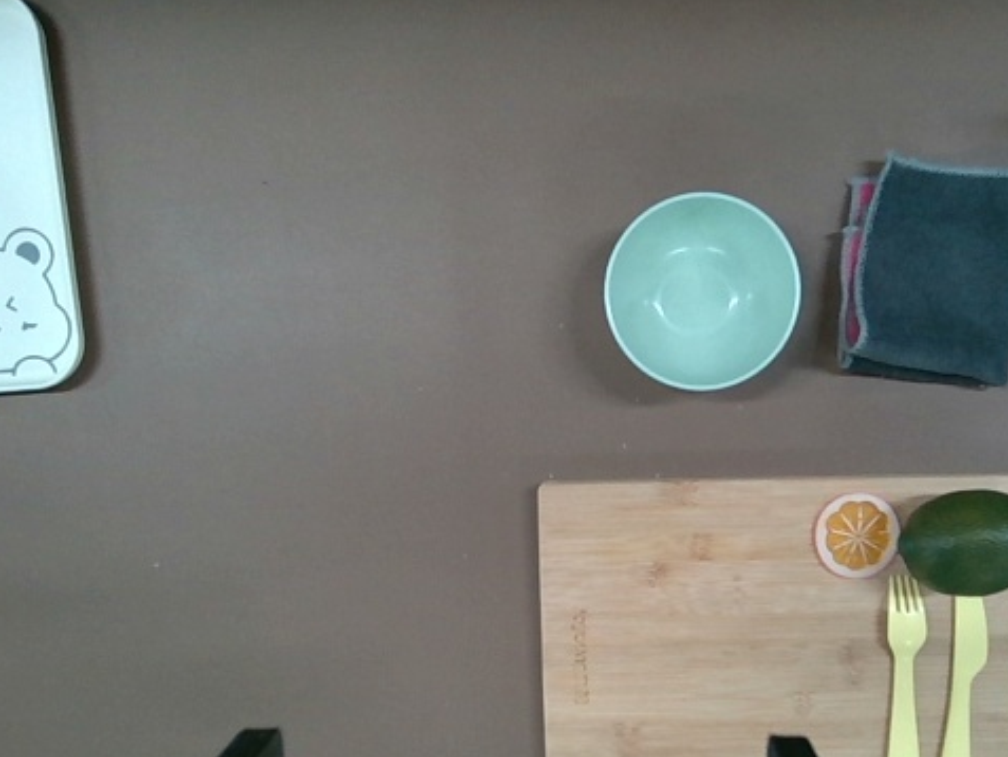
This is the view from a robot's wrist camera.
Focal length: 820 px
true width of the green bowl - 120 millimetres
